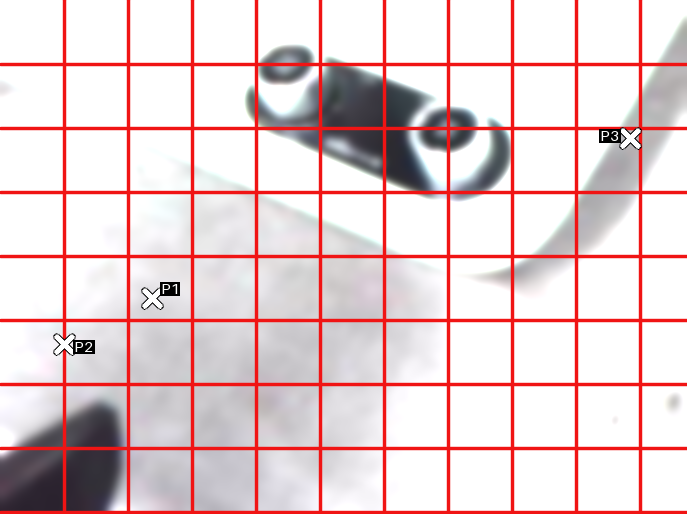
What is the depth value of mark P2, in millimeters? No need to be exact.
About 479 millimetres.
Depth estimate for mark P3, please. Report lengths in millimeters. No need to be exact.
About 461 millimetres.
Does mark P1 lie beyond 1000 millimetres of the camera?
No.
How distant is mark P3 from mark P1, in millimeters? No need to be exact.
About 246 millimetres.
